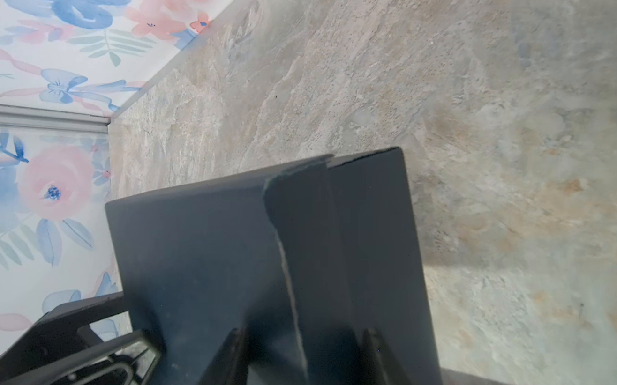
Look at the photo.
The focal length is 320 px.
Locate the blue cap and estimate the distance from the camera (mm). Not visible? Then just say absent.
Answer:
absent
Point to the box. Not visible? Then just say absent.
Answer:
(x=217, y=250)
